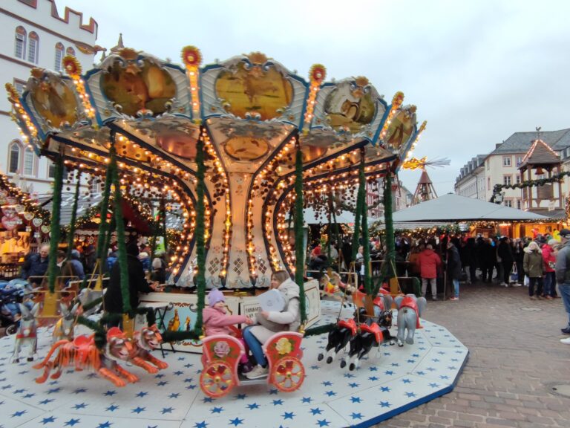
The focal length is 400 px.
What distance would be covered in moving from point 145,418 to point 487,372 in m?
4.29

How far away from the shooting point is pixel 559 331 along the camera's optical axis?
7.40 m

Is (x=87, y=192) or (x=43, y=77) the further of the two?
(x=87, y=192)

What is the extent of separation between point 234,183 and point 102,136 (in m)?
2.52

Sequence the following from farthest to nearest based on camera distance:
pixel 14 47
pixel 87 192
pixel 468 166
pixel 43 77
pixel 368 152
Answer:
1. pixel 468 166
2. pixel 14 47
3. pixel 87 192
4. pixel 368 152
5. pixel 43 77

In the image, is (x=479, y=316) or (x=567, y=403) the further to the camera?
(x=479, y=316)

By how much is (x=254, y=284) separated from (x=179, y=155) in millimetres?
2879

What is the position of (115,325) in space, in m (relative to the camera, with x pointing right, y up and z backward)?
(-2.29, -1.51, -5.63)

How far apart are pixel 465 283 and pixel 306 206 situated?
7.55 metres

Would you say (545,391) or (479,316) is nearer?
(545,391)

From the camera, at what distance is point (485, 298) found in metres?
11.4

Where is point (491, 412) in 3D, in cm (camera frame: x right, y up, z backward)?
(216, -207, -408)

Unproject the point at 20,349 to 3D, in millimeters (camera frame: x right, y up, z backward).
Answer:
(-4067, -2090, -6479)

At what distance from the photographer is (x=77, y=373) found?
5.64 m

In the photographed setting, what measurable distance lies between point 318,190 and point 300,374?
6.41 metres

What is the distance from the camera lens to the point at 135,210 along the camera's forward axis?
47.3ft

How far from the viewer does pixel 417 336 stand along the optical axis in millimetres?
7150

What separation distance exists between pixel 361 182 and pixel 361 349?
2573 millimetres

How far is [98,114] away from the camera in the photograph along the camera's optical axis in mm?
5325

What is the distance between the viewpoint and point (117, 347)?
4753 millimetres

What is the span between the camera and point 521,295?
1177 centimetres

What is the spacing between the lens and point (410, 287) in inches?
438

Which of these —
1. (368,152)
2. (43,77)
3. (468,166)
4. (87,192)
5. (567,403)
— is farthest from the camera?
(468,166)
